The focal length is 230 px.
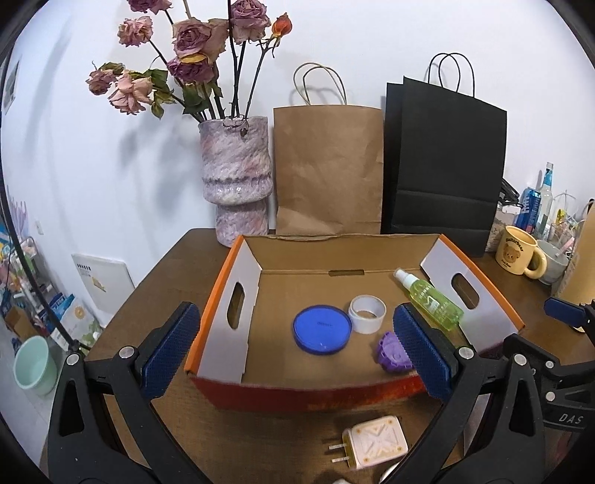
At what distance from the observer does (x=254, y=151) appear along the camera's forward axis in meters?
0.35

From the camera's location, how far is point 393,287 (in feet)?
1.04

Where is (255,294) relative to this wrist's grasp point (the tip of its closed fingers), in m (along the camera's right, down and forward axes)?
(-0.054, 0.043, 0.170)

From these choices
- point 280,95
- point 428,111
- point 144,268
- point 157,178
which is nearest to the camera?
point 428,111

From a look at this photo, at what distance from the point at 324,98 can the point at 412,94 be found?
17.4 cm

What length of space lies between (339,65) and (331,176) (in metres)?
0.23

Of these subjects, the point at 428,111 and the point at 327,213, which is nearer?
the point at 428,111

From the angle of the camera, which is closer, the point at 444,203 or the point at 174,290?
the point at 174,290

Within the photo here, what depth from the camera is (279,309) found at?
283mm

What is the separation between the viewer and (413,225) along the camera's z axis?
1.223ft

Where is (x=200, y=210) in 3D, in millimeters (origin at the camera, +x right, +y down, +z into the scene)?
(-225, -62, 510)

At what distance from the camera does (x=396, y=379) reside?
12.5cm

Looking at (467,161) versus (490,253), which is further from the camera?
(490,253)

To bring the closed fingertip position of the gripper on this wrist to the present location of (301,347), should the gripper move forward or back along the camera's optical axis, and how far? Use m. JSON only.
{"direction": "forward", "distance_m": 0.096}

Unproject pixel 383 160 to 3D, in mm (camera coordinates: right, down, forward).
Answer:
(164, -140, 389)

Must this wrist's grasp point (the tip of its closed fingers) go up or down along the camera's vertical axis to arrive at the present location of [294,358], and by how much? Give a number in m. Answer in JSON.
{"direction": "down", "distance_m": 0.093}

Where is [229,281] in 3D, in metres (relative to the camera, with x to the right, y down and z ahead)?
(-0.073, 0.050, 0.241)

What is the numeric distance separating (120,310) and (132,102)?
11.87 inches

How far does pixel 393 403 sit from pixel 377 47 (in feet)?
1.84

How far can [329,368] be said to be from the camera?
0.21 m

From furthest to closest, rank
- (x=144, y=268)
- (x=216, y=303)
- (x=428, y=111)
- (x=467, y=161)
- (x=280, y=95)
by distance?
(x=144, y=268), (x=280, y=95), (x=467, y=161), (x=428, y=111), (x=216, y=303)

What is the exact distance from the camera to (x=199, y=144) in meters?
0.44

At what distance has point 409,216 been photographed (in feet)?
1.20

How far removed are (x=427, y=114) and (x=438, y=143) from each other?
5.3 centimetres

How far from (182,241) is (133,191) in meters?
0.24

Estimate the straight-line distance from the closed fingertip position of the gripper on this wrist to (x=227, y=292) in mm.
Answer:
124

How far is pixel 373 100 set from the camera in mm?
378
